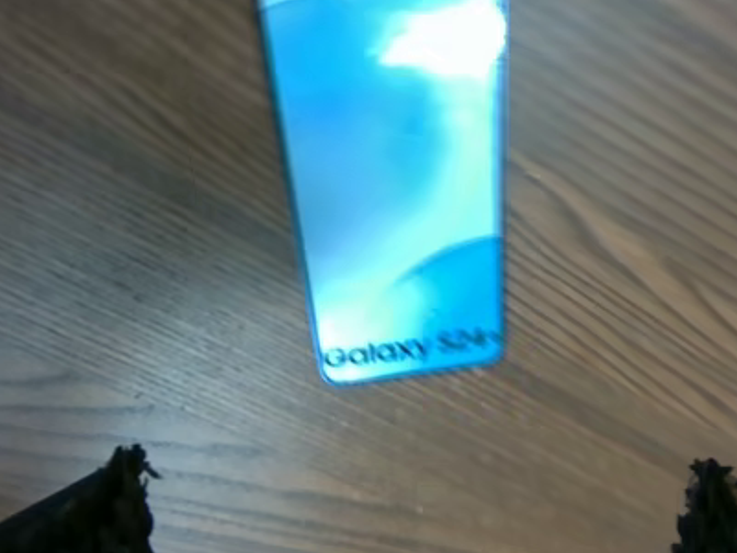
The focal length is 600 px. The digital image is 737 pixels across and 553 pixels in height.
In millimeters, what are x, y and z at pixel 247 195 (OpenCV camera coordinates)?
(-42, -29, 217)

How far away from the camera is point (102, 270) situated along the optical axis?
0.225 meters

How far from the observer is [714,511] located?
0.281ft

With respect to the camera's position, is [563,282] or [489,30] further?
[563,282]

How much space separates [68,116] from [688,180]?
0.737 feet

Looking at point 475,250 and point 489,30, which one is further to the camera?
point 475,250

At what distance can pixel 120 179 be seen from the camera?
0.212 meters

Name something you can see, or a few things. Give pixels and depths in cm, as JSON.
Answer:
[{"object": "phone", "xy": [385, 158], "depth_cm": 20.6}]

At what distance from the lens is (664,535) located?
30.9 cm

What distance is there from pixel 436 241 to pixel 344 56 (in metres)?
0.071

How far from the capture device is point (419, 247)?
22.0 cm

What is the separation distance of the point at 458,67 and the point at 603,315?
0.123 m

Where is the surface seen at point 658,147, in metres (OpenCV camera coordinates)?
(0.112, -0.049, 0.220)

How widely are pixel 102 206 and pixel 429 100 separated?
11.8cm

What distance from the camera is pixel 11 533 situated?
0.073 metres

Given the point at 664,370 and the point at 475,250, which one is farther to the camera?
the point at 664,370

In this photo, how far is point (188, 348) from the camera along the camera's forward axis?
0.788 feet

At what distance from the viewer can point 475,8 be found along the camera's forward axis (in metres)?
0.189
